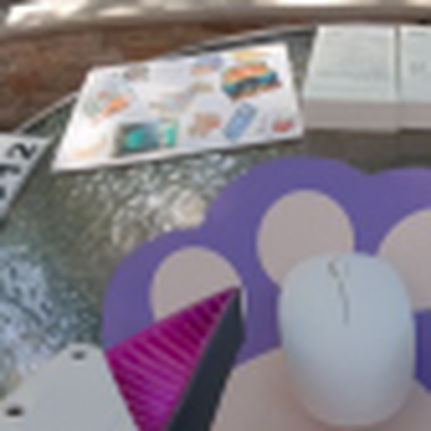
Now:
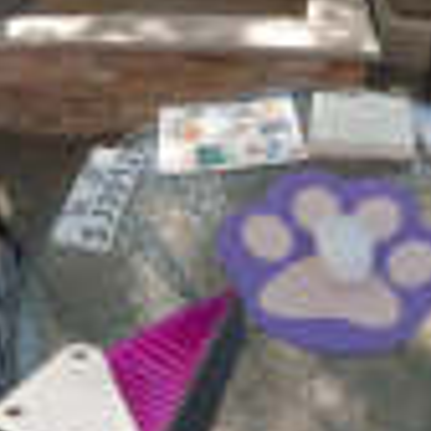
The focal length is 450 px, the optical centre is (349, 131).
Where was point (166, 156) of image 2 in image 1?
[73, 141]
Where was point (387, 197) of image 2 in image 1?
out of view
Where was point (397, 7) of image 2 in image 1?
out of view
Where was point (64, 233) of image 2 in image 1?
out of view
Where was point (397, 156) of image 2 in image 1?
out of view
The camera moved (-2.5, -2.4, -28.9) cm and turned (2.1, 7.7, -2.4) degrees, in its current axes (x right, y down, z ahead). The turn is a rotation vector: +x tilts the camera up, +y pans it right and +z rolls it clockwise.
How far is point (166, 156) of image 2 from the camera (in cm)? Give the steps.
Match in image 1: (73, 141)
Lens distortion: too large to triangulate
Depth ≈ 58.8 cm
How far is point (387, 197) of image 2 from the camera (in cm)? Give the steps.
Match in image 1: out of view, so can't triangulate
Depth ≈ 57.6 cm
